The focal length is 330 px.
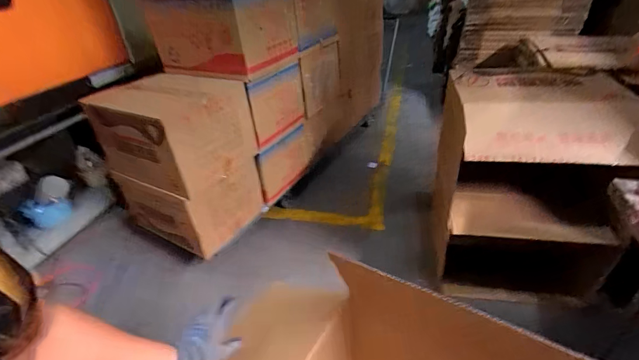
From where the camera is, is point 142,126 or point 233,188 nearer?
point 142,126

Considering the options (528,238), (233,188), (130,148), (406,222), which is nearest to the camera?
(528,238)

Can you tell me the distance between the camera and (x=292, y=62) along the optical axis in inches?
60.51

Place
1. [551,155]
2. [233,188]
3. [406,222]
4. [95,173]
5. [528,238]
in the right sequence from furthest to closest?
[95,173], [406,222], [233,188], [528,238], [551,155]

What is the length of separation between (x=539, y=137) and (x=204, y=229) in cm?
137.0

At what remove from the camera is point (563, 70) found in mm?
1272

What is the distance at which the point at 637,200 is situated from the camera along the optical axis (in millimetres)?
870

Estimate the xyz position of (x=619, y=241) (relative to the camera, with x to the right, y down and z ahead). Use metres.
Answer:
(1.098, 0.224, 1.194)

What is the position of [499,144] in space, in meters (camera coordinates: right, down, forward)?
(0.609, -0.121, 1.103)

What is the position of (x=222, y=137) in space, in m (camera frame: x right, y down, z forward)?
(-0.434, -0.190, 1.465)

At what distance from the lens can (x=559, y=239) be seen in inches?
48.99

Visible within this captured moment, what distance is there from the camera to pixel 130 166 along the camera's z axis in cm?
148.7

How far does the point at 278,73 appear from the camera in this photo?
158.4 cm

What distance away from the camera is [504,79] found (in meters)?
1.28

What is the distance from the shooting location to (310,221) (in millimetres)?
2034

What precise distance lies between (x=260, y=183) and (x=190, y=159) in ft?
1.34

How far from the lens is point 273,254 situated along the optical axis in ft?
6.70

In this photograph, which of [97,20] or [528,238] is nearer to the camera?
[528,238]

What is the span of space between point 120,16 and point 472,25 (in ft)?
8.14

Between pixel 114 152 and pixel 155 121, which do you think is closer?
pixel 155 121

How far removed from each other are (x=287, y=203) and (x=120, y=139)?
1004 millimetres

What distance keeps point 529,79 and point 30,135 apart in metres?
2.24

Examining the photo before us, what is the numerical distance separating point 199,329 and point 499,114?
115.5 cm
